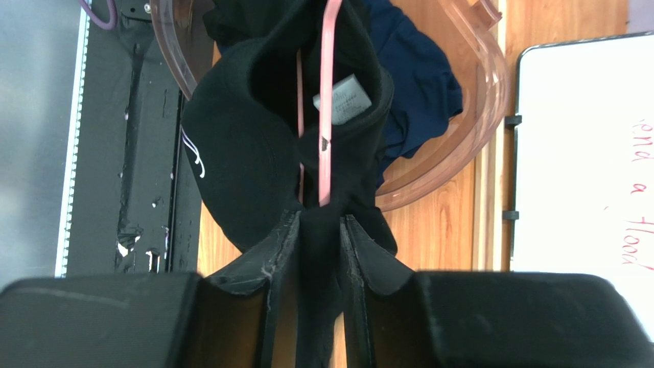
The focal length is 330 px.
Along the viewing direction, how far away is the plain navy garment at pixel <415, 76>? Around 18.4 inches.
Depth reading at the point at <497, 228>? Around 19.2 inches.
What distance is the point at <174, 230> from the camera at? Around 17.7 inches.
